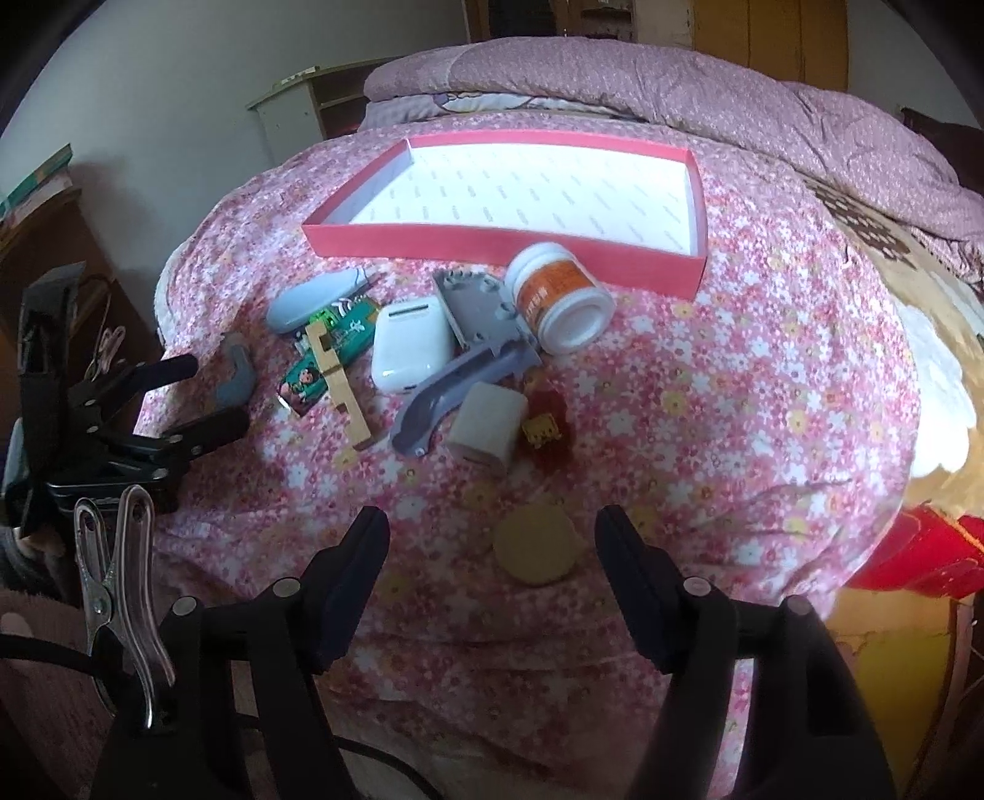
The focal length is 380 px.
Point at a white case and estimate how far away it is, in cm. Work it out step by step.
Location: (415, 340)
Opposite edges: (373, 354), (453, 334)
Size in pixels = √((453 − 373)² + (354 − 334)²) = 82 px
True size ≈ 4.1 cm
Depth = focal length × true size / size in pixels = 380 × 4.1 / 82 = 19.0 cm
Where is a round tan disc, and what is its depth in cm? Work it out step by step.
Location: (534, 543)
Opposite edges: (496, 557), (574, 531)
Size in pixels = √((574 − 496)² + (557 − 531)²) = 82 px
True size ≈ 3.0 cm
Depth = focal length × true size / size in pixels = 380 × 3.0 / 82 = 13.9 cm
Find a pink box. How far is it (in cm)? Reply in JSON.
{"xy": [462, 196], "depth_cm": 27.4}
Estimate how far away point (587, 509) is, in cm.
14.5
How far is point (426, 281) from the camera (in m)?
0.23
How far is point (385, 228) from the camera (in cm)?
21.8
